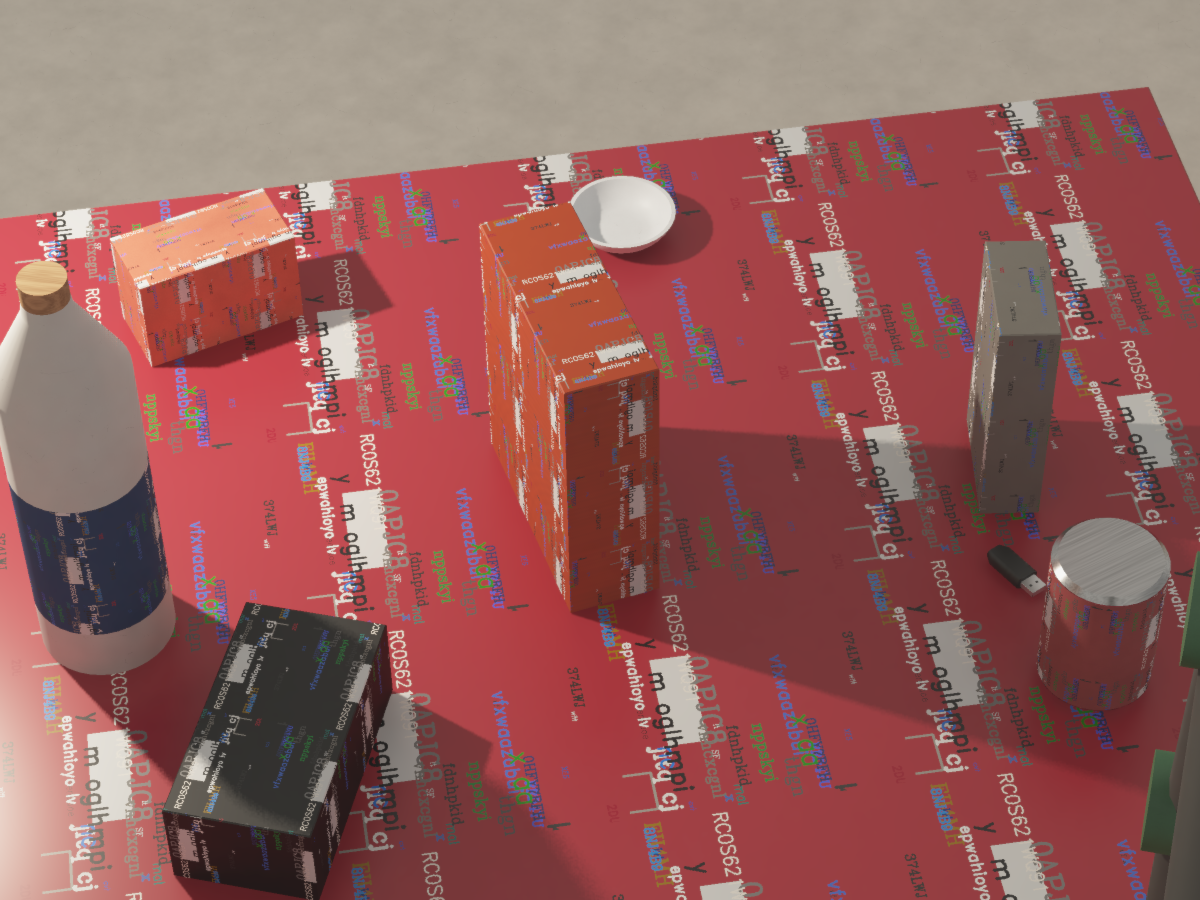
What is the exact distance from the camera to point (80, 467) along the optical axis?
6.176ft

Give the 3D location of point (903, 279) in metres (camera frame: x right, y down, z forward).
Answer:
(0.221, -0.124, 2.271)

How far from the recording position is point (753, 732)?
6.500ft

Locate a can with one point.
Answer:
[1102,613]

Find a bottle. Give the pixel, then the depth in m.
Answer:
(81, 482), 1.891 m

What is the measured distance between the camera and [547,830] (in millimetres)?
1930

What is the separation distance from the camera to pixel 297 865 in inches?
73.67

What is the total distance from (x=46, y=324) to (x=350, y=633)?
0.282 m

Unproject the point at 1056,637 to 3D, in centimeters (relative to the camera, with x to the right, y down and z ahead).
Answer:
(28.7, 11.8, 195.8)

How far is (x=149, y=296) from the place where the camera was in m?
2.171

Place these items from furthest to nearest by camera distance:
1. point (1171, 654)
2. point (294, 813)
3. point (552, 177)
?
point (552, 177) → point (1171, 654) → point (294, 813)

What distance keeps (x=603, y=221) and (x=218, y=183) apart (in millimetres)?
1554

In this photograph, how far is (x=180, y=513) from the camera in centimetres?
211.9

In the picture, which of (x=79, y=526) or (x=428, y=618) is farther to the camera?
(x=428, y=618)

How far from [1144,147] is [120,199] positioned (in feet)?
5.640

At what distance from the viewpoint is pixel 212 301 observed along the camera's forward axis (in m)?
2.201

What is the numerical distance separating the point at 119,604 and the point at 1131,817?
0.650m

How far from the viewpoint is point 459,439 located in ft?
7.100

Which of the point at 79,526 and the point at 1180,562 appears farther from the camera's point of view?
the point at 1180,562
